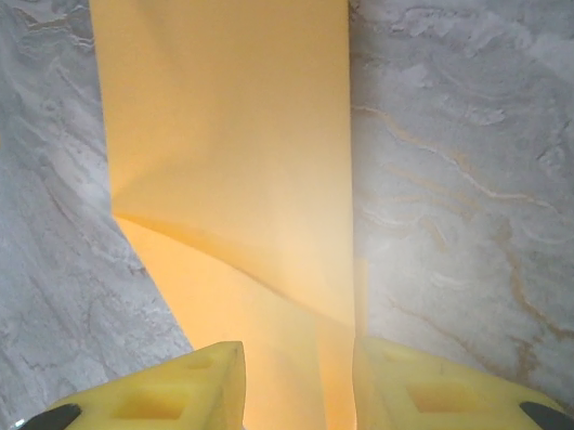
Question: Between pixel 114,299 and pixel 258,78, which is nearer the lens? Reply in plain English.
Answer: Should be pixel 258,78.

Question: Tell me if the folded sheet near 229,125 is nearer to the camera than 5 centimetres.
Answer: No

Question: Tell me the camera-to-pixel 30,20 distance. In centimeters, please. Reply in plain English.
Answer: Somewhere near 17.9 centimetres.

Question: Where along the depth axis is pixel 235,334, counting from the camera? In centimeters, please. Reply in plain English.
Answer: Somewhere near 13.4 centimetres.

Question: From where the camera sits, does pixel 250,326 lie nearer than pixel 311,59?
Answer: No

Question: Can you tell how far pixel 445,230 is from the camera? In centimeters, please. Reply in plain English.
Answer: Maybe 9.1 centimetres.

